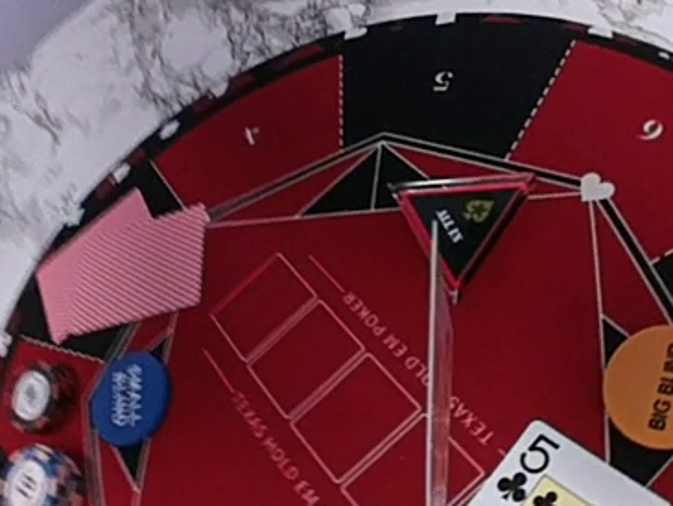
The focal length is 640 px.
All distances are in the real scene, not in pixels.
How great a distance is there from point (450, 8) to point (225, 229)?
19.1 cm

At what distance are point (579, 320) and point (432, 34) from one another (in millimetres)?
200

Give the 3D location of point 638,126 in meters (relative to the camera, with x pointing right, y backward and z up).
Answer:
(0.143, -0.274, 0.060)

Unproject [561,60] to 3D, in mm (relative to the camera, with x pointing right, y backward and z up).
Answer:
(118, -312, 102)

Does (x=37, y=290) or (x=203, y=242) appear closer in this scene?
(x=203, y=242)

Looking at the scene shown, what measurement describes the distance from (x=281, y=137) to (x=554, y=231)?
0.166 meters

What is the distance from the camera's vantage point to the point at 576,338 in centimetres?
23.7

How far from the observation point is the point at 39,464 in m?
0.279

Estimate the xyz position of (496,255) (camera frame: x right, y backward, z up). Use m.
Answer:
(0.069, -0.268, -0.001)

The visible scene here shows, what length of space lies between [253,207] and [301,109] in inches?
2.69

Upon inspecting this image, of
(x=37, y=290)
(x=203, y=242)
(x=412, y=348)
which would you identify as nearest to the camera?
(x=412, y=348)

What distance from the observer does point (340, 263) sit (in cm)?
29.8

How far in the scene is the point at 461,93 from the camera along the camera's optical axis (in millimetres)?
324

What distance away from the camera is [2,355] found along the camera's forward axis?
1.172ft

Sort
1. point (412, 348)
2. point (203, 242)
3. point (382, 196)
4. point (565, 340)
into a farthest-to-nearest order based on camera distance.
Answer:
point (203, 242)
point (382, 196)
point (412, 348)
point (565, 340)

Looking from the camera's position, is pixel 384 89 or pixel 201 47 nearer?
pixel 384 89

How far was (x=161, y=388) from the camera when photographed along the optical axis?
295 millimetres

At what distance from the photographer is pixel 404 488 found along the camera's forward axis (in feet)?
0.766

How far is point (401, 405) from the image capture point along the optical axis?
0.251 metres

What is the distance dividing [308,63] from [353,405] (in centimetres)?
21.9

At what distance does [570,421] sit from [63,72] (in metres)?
0.494

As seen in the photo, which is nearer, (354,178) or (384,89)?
(354,178)

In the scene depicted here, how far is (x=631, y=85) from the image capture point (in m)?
0.287
